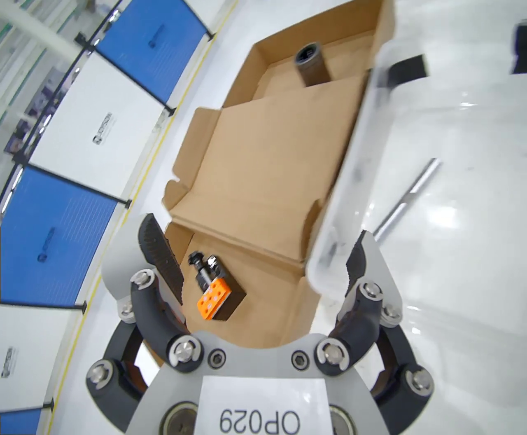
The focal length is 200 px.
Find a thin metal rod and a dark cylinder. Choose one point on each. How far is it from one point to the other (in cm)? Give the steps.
Thin metal rod: at (407, 197), depth ≈ 23.2 cm
Dark cylinder: at (311, 66), depth ≈ 33.5 cm
Offset in the image plane ≈ 25.7 cm
Depth offset = 33.5 - 23.2 = 10.3 cm
Distance = sqrt(offset in the image plane^2 + depth offset^2) = sqrt(25.7^2 + 10.3^2) = 27.7 cm
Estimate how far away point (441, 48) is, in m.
0.264
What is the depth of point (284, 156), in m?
0.299
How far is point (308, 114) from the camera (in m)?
0.293
